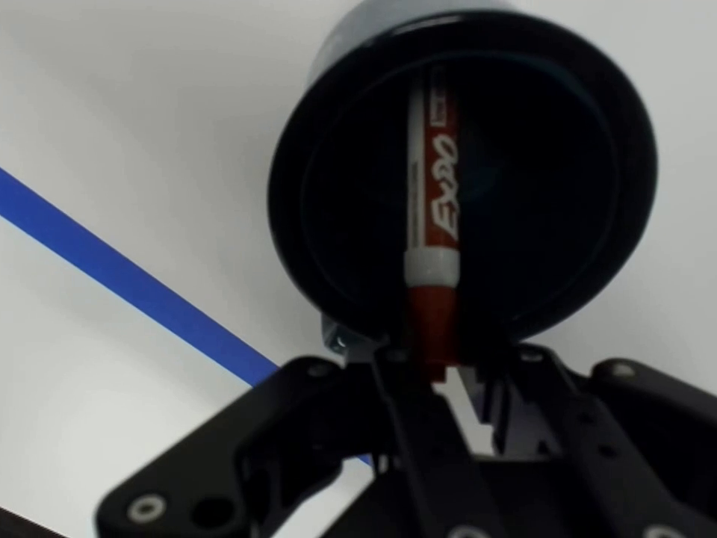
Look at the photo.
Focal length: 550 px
Say whether pixel (173, 105) sits closer to the lens than the Expo marker at (435, 216) does.
Answer: no
Work out how far pixel (422, 96) is from the camera's viewpoint. Give it in m. Leave out the unit.
Answer: 0.178
So how much further back is pixel (438, 206) than pixel (393, 408), then? Give it in m. Leave out the unit.
Answer: 0.069
